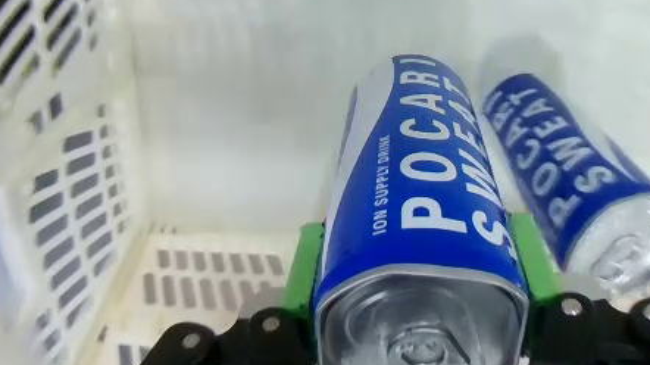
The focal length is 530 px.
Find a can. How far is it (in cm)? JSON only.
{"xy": [609, 227], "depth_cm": 18.3}
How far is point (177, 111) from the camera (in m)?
0.288
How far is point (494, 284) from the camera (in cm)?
10.3
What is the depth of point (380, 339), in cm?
10.4
